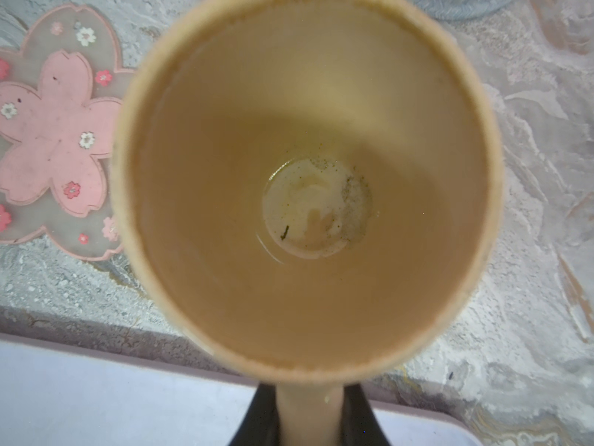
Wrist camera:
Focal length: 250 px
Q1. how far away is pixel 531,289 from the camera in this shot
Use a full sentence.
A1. The z-distance from the camera to pixel 531,289 is 14.7 cm.

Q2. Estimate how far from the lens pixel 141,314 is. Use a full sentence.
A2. Pixel 141,314 is at a depth of 17.1 cm.

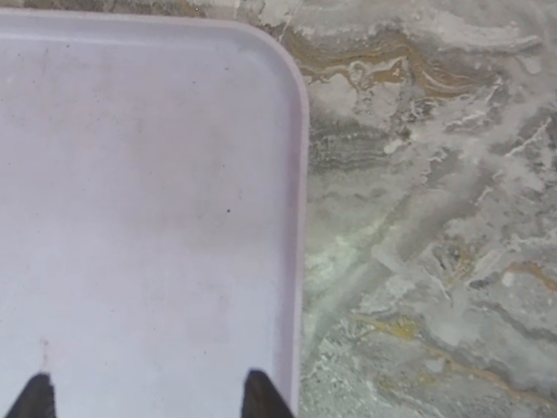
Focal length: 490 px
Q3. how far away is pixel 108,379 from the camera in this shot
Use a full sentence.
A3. The z-distance from the camera to pixel 108,379 is 20.1 cm.

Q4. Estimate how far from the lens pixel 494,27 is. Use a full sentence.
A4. Pixel 494,27 is at a depth of 22.6 cm.

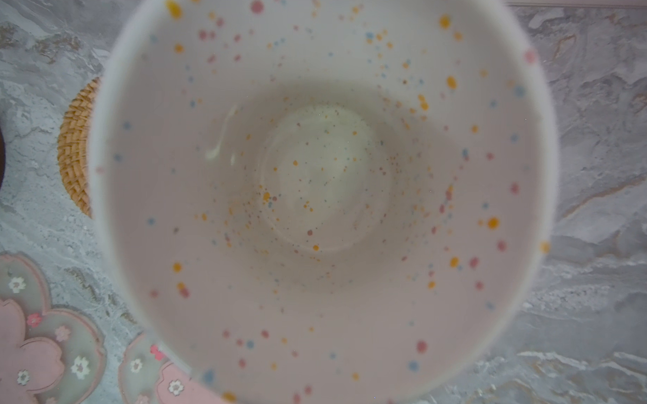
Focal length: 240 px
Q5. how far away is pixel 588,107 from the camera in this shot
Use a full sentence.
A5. The z-distance from the camera to pixel 588,107 is 15.5 cm.

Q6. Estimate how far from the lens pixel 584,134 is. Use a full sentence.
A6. Pixel 584,134 is at a depth of 15.6 cm.

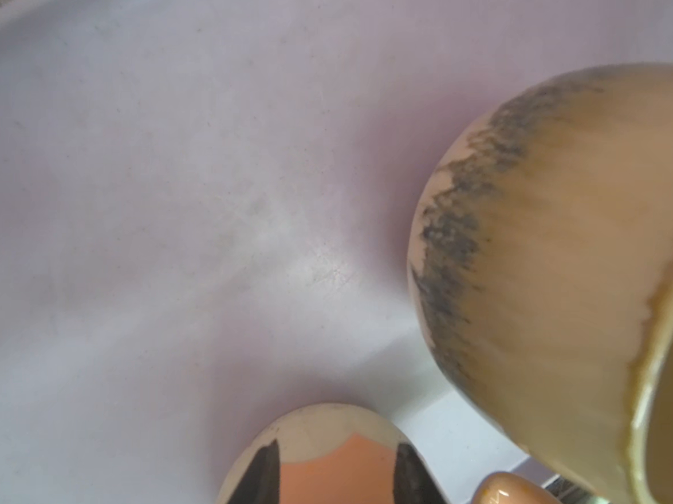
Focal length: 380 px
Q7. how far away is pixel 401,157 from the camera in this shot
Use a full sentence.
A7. The z-distance from the camera to pixel 401,157 is 13.7 cm.

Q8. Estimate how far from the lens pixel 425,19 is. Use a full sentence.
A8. Pixel 425,19 is at a depth of 12.3 cm.

